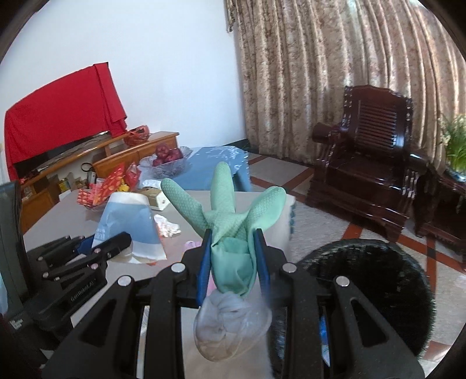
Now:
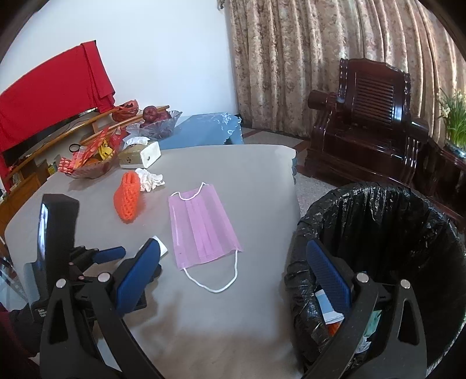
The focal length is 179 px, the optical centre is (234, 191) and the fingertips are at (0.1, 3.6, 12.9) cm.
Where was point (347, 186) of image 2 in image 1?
[328, 245]
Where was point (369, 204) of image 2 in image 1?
[348, 257]
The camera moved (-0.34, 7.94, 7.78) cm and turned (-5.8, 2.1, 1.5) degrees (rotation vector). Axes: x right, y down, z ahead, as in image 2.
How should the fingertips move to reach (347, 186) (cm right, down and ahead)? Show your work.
Same point in image 1: (328, 245)
Lens distortion: too large to triangulate
Depth by eye ≈ 25.4 cm
Right of the camera ≈ 18.7 cm
Down from the camera ≈ -0.7 cm
From the fingertips = (right, down, depth) - fingertips = (18.7, -0.7, 25.4) - (0.1, 3.6, 12.9) = (18.6, -4.3, 12.5) cm
If I closed now, would that point be between the fingertips? no
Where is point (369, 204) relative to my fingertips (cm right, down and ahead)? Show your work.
Same point in image 1: (348, 257)
Lens distortion: too large to triangulate
Depth by eye ≈ 24.5 cm
Right of the camera ≈ 23.6 cm
Down from the camera ≈ 2.3 cm
From the fingertips = (right, down, depth) - fingertips = (23.6, 2.3, 24.5) - (0.1, 3.6, 12.9) = (23.5, -1.3, 11.6) cm
If I closed now, would that point be between the fingertips? no
